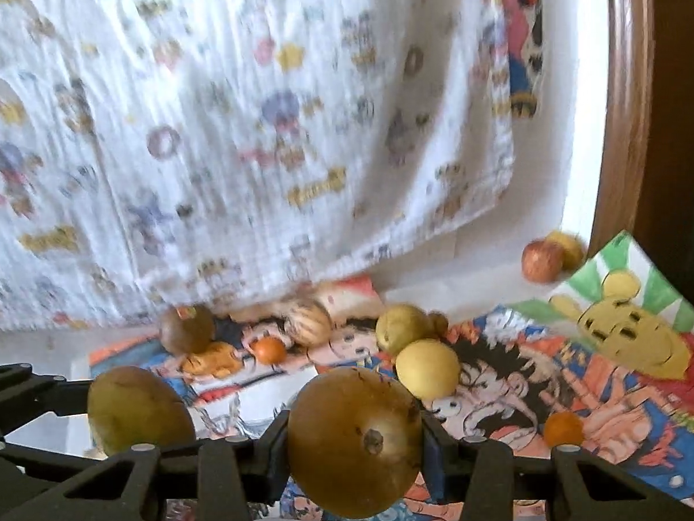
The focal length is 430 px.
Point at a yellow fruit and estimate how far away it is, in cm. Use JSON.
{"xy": [352, 423], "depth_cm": 11.6}
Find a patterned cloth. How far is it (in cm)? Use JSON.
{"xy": [135, 116], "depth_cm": 35.3}
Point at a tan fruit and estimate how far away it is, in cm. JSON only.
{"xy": [132, 408], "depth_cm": 18.1}
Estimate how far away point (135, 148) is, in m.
0.369
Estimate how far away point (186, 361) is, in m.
0.463
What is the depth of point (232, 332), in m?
0.509
